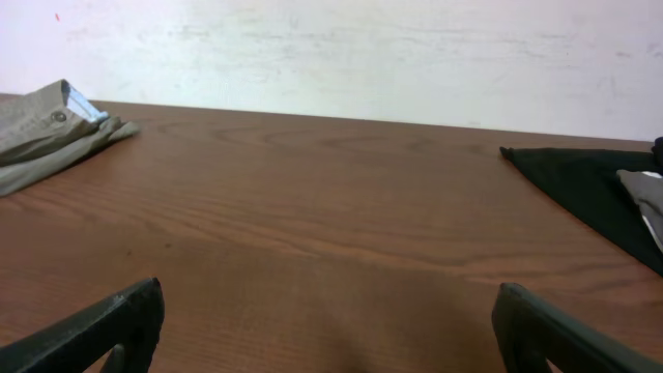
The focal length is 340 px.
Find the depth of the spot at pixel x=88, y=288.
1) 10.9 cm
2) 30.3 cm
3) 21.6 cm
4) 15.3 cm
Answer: 2) 30.3 cm
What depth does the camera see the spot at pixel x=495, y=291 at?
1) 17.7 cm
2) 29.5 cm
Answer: 2) 29.5 cm
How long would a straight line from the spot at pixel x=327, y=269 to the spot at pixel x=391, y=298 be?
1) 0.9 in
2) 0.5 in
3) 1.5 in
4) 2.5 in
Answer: 4) 2.5 in
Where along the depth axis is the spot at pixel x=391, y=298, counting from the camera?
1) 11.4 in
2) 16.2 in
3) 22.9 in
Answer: 1) 11.4 in
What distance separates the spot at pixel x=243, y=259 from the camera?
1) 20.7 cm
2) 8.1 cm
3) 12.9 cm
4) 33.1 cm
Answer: 4) 33.1 cm
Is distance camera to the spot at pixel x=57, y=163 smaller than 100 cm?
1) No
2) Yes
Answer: 2) Yes
